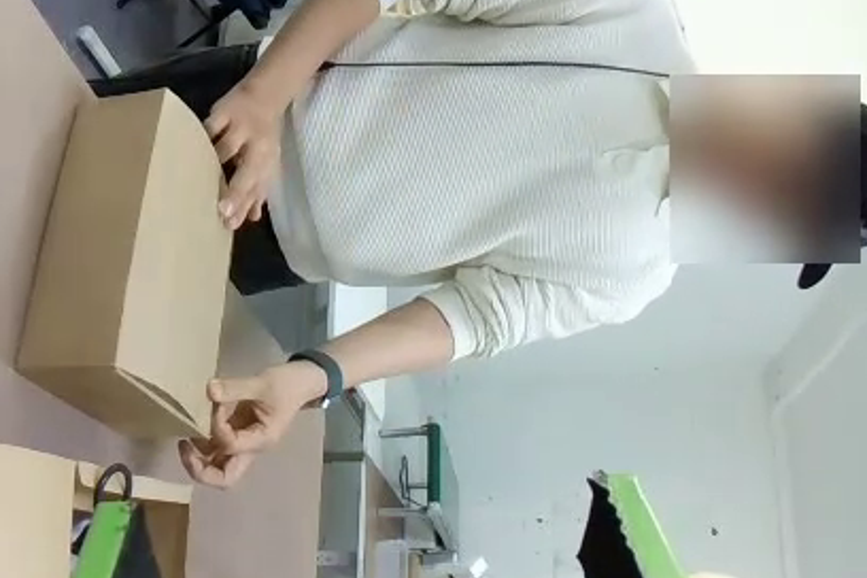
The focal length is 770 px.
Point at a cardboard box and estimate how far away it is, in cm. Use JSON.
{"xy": [130, 279], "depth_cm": 53.1}
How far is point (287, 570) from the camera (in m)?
1.12
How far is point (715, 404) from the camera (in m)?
3.62
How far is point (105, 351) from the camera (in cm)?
51.2
